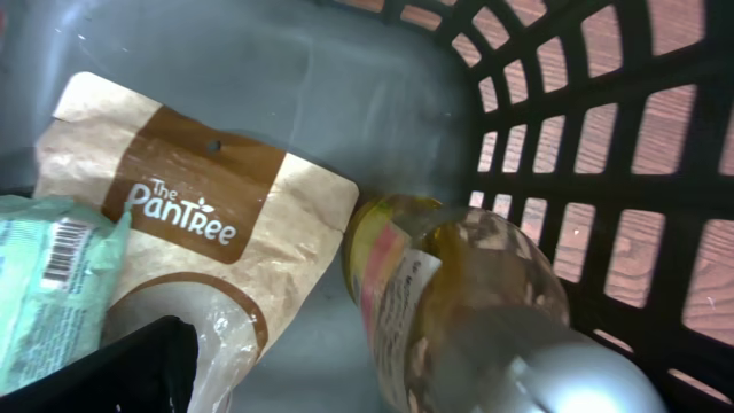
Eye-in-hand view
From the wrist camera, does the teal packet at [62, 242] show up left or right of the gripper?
left
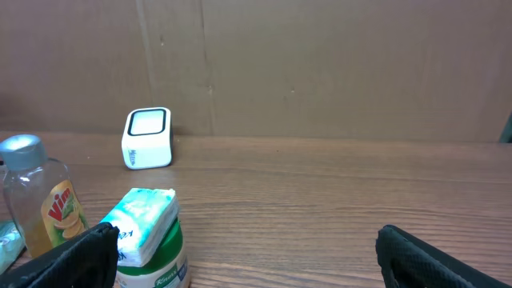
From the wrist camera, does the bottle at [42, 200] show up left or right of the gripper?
left
